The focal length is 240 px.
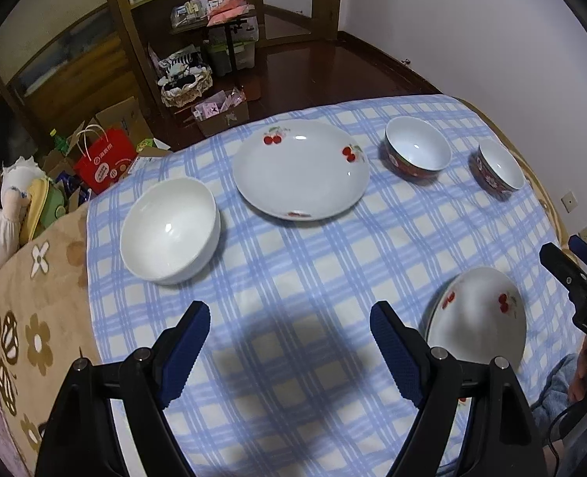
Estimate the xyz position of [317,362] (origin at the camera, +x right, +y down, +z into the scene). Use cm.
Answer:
(2.6, 13.4, 23.6)

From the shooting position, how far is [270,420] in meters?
0.21

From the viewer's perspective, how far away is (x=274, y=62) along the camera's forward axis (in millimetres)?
1336

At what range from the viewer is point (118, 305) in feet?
0.82

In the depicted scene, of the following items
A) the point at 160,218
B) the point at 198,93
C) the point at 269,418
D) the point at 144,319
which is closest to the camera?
the point at 269,418

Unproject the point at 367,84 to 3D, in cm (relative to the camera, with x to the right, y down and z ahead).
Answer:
(47.9, -98.8, 126.0)

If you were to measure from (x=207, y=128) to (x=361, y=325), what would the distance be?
3.288 feet

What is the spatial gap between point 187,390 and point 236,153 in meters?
0.32

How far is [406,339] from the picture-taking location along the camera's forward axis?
0.08 meters

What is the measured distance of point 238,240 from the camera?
0.973 feet

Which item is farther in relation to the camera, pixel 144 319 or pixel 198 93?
pixel 198 93

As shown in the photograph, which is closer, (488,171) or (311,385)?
(311,385)

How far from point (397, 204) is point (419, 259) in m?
0.08

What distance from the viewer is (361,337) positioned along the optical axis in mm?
246

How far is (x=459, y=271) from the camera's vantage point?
0.27 metres

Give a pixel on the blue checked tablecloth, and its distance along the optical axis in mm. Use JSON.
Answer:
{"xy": [294, 267], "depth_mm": 278}

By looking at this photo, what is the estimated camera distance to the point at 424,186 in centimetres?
32.7

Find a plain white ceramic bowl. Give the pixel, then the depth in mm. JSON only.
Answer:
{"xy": [170, 231], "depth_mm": 296}

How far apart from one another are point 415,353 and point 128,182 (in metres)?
0.44
